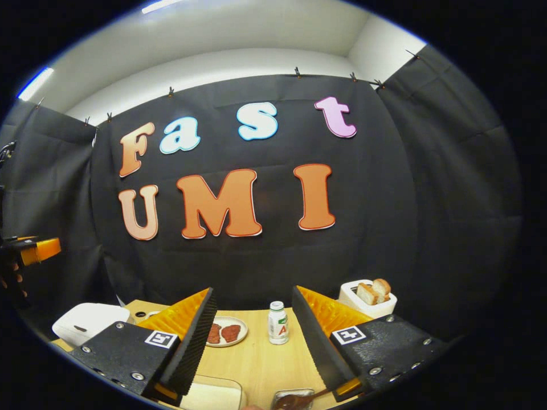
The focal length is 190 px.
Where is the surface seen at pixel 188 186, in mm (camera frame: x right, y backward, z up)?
(-379, -751, 97)

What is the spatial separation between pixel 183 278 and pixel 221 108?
0.992 metres

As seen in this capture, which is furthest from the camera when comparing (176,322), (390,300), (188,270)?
(188,270)

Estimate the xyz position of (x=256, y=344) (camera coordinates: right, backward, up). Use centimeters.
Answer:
(-3.3, -42.7, -51.2)

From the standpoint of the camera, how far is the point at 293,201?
77.1 centimetres

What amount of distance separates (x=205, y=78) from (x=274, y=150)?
757 millimetres

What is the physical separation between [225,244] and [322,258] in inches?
17.14

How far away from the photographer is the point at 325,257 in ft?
2.515

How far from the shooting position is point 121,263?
778 millimetres

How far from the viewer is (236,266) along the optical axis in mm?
754

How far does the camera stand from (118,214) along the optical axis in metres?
0.782

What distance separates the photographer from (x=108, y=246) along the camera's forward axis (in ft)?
2.472

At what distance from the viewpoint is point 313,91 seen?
794 mm

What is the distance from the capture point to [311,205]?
0.777 m

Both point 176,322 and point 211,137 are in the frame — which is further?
point 211,137

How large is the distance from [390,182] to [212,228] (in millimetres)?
884

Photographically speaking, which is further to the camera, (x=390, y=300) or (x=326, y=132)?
(x=326, y=132)
